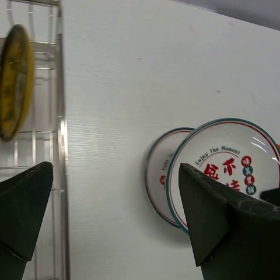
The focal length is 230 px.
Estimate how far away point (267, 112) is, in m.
0.579
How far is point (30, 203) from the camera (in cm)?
11.5
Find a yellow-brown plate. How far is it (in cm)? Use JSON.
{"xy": [13, 81], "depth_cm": 33.7}
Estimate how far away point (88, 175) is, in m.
0.410
